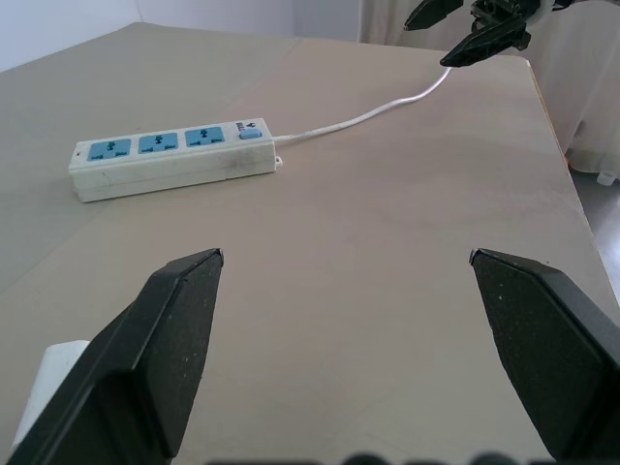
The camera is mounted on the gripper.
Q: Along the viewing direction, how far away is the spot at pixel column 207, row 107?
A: 481 millimeters.
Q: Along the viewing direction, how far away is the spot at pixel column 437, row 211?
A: 317 millimeters.
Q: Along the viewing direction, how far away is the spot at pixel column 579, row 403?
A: 63 millimeters.
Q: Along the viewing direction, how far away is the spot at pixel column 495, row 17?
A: 342 millimeters.
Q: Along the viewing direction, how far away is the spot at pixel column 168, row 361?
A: 66 millimeters.
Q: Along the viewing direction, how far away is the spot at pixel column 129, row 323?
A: 64 millimeters.
